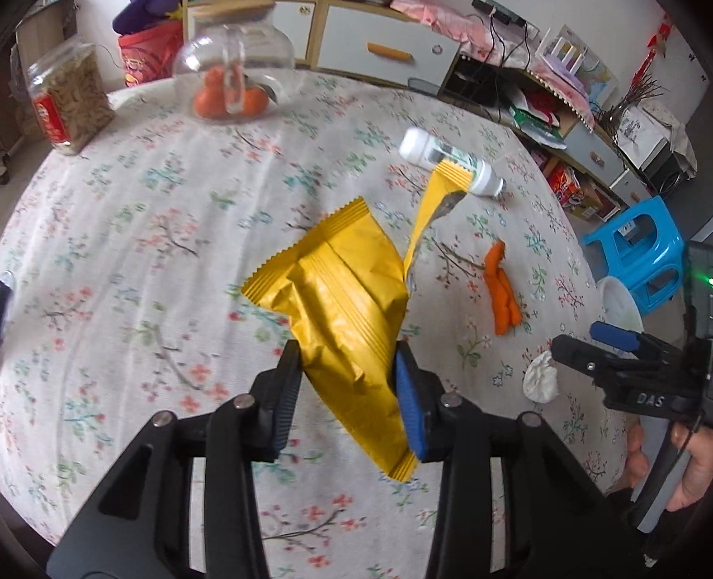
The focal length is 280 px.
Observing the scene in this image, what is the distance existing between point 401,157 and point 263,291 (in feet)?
0.705

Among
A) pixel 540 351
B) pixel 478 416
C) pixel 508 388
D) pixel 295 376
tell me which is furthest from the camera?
pixel 540 351

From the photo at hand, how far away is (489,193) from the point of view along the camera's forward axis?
0.252 m

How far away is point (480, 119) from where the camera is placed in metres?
0.366

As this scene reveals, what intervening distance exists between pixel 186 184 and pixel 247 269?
0.100 meters

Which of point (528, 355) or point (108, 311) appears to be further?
point (528, 355)

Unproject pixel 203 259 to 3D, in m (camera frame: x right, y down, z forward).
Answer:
(-0.100, -0.019, 0.161)

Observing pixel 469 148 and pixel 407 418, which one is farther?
pixel 469 148

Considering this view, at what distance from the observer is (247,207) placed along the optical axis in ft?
0.609

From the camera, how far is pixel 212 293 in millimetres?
154

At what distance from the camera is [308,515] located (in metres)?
0.114

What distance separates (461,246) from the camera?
8.94 inches

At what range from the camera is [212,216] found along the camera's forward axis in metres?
0.176

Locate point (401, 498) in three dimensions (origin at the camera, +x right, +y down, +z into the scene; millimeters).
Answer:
(28, 126, 131)

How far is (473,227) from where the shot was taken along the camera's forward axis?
0.242 metres

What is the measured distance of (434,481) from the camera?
0.457 feet

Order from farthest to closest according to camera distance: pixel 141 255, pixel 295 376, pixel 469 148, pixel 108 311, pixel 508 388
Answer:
pixel 469 148 → pixel 508 388 → pixel 141 255 → pixel 108 311 → pixel 295 376

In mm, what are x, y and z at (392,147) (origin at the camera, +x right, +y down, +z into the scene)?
(39, -148, 264)

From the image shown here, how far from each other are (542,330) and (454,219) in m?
0.133

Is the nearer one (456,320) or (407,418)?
(407,418)

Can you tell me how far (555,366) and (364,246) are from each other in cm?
21.5

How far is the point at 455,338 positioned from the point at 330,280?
116mm

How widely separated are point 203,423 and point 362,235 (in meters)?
0.098
